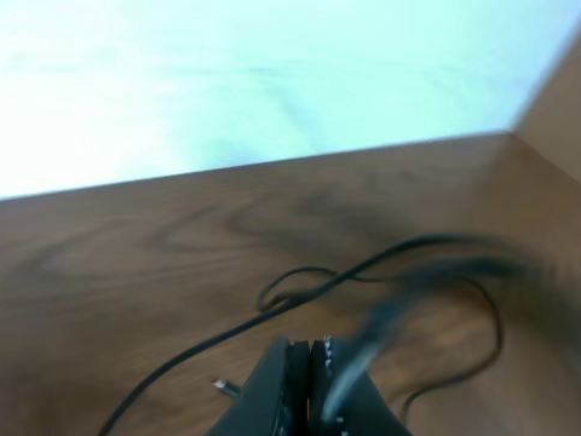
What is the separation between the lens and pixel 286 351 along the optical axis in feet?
0.274

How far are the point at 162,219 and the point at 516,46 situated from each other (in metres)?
0.706

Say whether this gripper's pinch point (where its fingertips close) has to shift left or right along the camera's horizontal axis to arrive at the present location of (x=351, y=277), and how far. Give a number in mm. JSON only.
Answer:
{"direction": "right", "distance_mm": 70}

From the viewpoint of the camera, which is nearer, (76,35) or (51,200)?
(76,35)

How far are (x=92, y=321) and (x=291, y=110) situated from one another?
1.154 ft

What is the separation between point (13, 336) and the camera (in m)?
0.329

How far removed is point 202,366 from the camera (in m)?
0.348

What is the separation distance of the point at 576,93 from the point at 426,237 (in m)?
0.575

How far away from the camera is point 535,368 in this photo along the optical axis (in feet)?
1.433

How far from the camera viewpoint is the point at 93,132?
42.2 centimetres

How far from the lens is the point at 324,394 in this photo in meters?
0.070

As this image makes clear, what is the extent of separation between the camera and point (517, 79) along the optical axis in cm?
79.9

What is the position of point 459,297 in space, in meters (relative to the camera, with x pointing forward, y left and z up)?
(0.489, -0.215, -0.101)

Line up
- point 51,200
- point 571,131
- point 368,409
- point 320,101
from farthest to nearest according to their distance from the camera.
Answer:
point 571,131, point 320,101, point 51,200, point 368,409

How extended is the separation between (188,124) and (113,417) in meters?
0.313

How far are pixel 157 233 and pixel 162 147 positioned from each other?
107mm

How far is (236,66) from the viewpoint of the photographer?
0.453 meters

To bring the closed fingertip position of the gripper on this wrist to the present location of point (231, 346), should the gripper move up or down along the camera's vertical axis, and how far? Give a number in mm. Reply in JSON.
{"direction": "down", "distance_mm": 86}

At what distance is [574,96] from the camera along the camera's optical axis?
0.818 metres

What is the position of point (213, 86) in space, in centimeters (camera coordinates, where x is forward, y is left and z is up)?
(45.6, 8.8, 15.1)

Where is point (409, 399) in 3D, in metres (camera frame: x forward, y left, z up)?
(0.373, -0.116, -0.175)

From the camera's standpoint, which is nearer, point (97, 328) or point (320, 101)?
point (97, 328)

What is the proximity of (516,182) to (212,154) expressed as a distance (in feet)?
2.000

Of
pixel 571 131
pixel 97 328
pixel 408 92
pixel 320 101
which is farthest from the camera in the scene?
pixel 571 131

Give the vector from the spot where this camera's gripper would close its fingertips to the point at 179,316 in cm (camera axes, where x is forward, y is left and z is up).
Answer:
(28.3, 10.8, -6.0)

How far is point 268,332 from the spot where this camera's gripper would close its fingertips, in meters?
0.305
